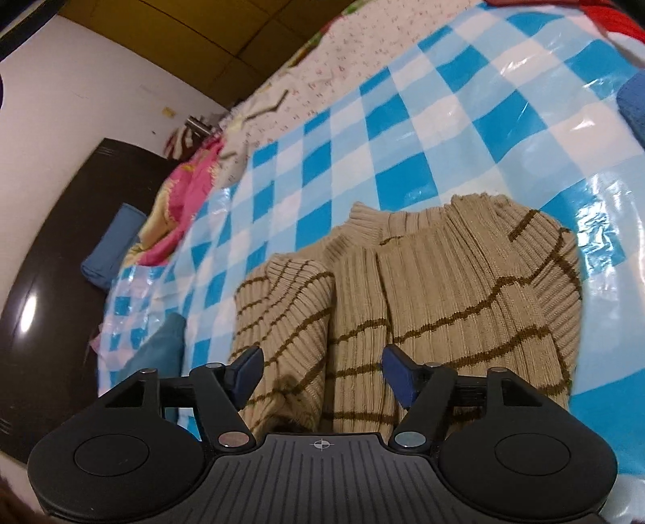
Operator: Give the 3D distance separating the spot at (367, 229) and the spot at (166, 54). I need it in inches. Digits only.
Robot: 97.9
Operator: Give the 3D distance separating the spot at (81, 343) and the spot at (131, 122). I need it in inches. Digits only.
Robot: 55.9
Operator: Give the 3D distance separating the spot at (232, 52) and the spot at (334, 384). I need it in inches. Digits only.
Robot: 92.8
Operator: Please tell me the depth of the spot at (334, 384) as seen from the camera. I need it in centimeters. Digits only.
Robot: 18.1
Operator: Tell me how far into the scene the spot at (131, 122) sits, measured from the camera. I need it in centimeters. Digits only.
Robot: 143.7
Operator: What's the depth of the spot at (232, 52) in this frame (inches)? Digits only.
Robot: 65.6
